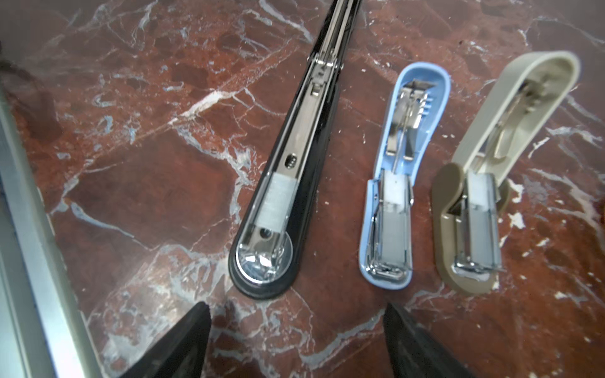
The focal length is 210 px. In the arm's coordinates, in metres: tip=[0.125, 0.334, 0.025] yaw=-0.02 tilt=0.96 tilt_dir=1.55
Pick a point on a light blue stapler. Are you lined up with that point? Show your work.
Light blue stapler: at (421, 91)
Where the gripper would land if lowered vertically: (292, 312)
Offset right in the picture ≈ 0.070 m
Offset up in the picture ≈ 0.098 m
Picture right, in the arm's axes = (cos(yaw), sin(yaw)) = (cos(-0.02), sin(-0.02)) = (1.000, -0.020)
Picture up, in the arm's axes = (-sin(yaw), cos(yaw)) = (0.020, 1.000)
Move = offset right · picture right + offset up · picture up = 0.070 · (1.000, -0.020) + 0.098 · (0.020, 1.000) = (0.072, 0.097) m
Goal = tip + move = (0.125, 0.334) + (0.072, 0.097) = (0.197, 0.431) m
Distance to move = √(0.072² + 0.097²) = 0.121 m
Lined up (within 0.02 m)? 0.121 ≥ 0.02, so no
